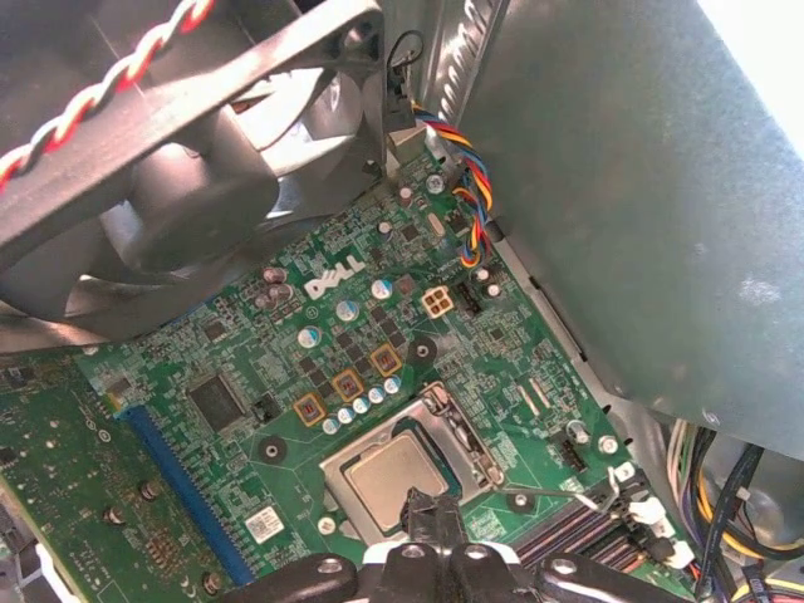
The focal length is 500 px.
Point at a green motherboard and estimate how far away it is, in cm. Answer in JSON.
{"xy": [241, 440], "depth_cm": 20.9}
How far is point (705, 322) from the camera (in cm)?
12.0
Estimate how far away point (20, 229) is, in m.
0.066
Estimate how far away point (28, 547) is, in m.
0.140
